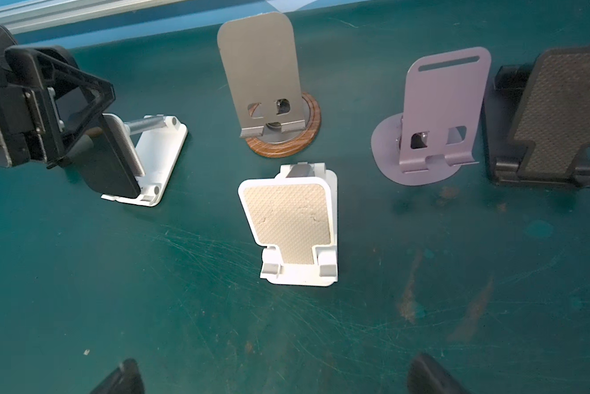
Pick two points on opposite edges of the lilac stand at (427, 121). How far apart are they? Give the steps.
Physical size: about 11.1 cm
Edge pixels: (418, 185), (437, 54)
Apparent size = sqrt((437 - 418)^2 + (185 - 54)^2) = 132 px
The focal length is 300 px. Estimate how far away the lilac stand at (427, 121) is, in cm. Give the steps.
Distance = focal length * physical size / apparent size = 300 * 11.1 / 132 = 25.2 cm
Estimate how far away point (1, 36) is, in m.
0.20
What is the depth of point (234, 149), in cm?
35.7
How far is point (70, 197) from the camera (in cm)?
39.2
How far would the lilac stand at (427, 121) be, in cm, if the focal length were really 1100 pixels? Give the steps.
Distance = focal length * physical size / apparent size = 1100 * 11.1 / 132 = 92.5 cm
